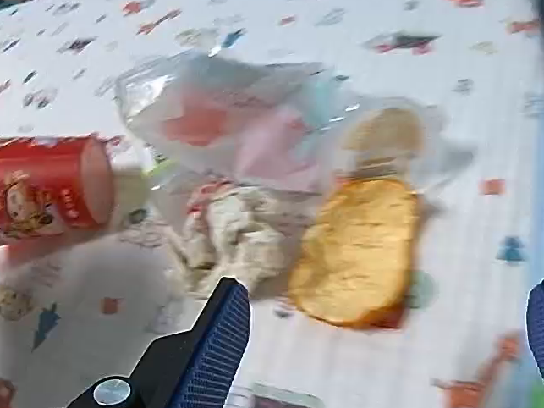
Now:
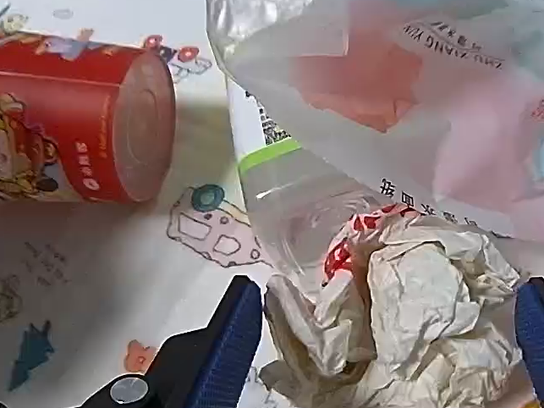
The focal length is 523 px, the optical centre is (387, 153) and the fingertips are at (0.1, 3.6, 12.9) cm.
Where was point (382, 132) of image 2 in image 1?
[204, 147]
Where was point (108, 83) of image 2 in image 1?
[75, 156]
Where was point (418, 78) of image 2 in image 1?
[225, 120]
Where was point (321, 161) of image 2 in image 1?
[181, 165]
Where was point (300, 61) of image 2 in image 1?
[161, 122]
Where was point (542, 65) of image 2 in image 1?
[300, 101]
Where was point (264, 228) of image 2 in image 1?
[167, 215]
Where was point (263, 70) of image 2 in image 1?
[146, 128]
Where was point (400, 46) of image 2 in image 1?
[214, 107]
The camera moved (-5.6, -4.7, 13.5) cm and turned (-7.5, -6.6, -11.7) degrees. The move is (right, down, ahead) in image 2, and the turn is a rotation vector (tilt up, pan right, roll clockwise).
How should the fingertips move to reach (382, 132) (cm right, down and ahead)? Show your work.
In image 1: (204, 147)
Lens distortion: too large to triangulate
Estimated depth ~ 12.3 cm
Right of the camera = (x - centre x) * depth / focal length = (382 - 387) * 12.3 / 523 = -0.1 cm
Down from the camera = (y - centre y) * depth / focal length = (132 - 153) * 12.3 / 523 = -0.5 cm
From the fingertips = (right, down, depth) - fingertips = (-0.1, -0.5, 12.3) - (0.1, 3.6, 12.9) = (-0.2, -4.1, -0.6) cm
Would closing now pinch that exact spot? no
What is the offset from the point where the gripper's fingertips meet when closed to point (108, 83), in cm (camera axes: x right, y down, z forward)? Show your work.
In image 1: (75, 156)
Lens distortion: too large to triangulate
Estimated depth ~ 15.1 cm
Right of the camera ~ -9.0 cm
Down from the camera ~ -2.3 cm
From the fingertips = (right, down, depth) - fingertips = (-9.0, -2.3, 15.1) - (0.1, 3.6, 12.9) = (-9.1, -5.9, 2.2) cm
Would closing now pinch that exact spot? no
